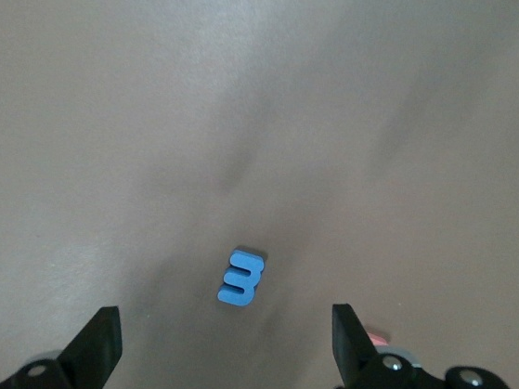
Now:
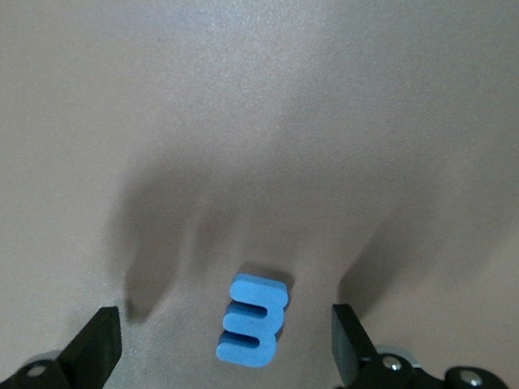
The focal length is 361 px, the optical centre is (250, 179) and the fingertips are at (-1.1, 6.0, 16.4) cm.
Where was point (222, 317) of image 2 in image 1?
[223, 274]
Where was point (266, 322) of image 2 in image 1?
[250, 279]
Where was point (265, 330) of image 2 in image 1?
[248, 284]
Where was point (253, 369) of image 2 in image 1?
[238, 306]
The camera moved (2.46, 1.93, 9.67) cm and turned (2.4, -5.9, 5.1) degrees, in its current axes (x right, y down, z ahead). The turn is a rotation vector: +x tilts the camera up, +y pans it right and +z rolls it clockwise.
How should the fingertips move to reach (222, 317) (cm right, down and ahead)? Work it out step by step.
Match in image 1: (223, 274)
Lens distortion: small
With the camera's turn undone = (223, 274) rotated by (-2.4, 5.9, -5.1) degrees = (269, 291)
Shift in x = 269 - 222 = 47 px
Pixels from centre = 269 - 250 = 19 px
Depth = (focal length * move right - pixels from centre * move ahead) / shift = (361 * 2.46 - 19 * 9.67) / 47 = (888.06 - 183.73) / 47 = 704.33 / 47 = 15.0 cm
Right of the camera = (x - centre x) * depth / focal length = (222 - 250) * 15.0 / 361 = -1.2 cm
Down from the camera = (y - centre y) * depth / focal length = (317 - 179) * 15.0 / 361 = 5.7 cm
From the fingertips = (right, down, depth) - fingertips = (-1.2, 5.7, 15.0) - (-1.1, 6.0, 16.4) = (-0.1, -0.3, -1.4) cm
Between the fingers? yes
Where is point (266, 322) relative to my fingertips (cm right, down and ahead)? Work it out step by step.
Match in image 1: (250, 279)
Lens distortion: small
With the camera's turn undone = (250, 279) rotated by (-2.4, 5.9, -5.1) degrees = (297, 294)
Shift in x = 297 - 266 = 31 px
Pixels from centre = 297 - 250 = 47 px
Depth = (focal length * move right - pixels from centre * move ahead) / shift = (361 * 2.46 - 47 * 9.67) / 31 = (888.06 - 454.49) / 31 = 433.57 / 31 = 14.0 cm
Right of the camera = (x - centre x) * depth / focal length = (266 - 250) * 14.0 / 361 = 0.6 cm
Down from the camera = (y - centre y) * depth / focal length = (322 - 179) * 14.0 / 361 = 5.5 cm
From the fingertips = (right, down, depth) - fingertips = (0.6, 5.5, 14.0) - (-1.1, 6.0, 16.4) = (1.7, -0.5, -2.4) cm
Between the fingers? yes
